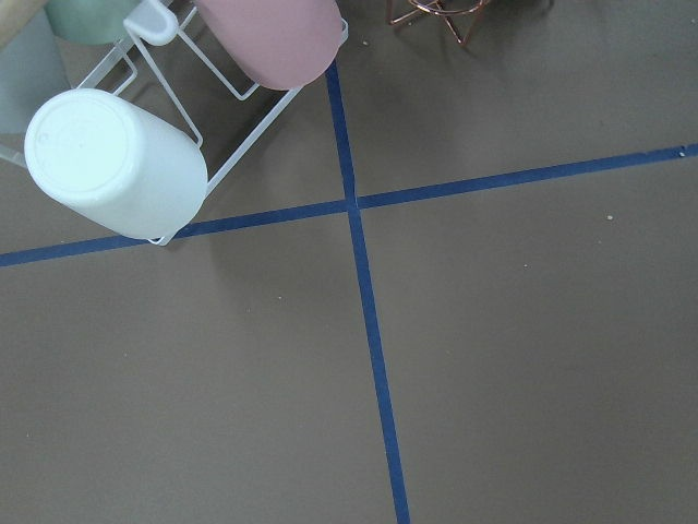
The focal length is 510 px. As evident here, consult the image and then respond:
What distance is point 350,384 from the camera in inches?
15.56

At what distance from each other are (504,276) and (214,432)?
0.843 ft

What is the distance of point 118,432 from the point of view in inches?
15.58

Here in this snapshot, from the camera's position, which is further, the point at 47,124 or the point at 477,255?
the point at 477,255

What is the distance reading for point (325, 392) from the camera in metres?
0.395

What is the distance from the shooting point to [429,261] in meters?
0.399

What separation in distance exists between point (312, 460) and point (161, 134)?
0.262 m

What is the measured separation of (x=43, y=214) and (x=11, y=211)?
26 mm

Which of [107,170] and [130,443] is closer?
[107,170]

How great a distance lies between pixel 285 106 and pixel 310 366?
8.10 inches

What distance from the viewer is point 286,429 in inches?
15.52

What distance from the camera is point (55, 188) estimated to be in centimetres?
23.9

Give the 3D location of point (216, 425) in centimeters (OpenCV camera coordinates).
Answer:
(-10.4, 12.5, 39.5)

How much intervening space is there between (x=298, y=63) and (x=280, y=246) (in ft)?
0.455

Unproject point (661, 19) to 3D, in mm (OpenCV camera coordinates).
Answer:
(251, -198, 405)

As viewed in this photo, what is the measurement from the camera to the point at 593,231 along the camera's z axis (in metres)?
0.398

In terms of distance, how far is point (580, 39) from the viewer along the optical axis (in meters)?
0.405

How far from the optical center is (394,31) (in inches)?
16.05

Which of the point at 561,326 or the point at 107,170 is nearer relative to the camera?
the point at 107,170

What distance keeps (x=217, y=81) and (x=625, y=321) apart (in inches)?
14.70

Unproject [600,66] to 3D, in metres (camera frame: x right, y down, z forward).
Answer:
(0.200, -0.159, 0.404)
